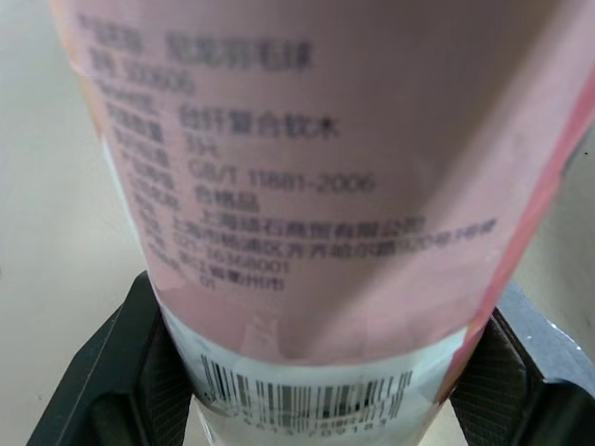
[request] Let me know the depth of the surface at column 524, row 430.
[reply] 0.061m.
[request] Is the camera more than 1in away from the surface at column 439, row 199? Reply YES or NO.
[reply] YES.
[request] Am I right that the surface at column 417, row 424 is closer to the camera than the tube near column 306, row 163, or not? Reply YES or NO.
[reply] NO.
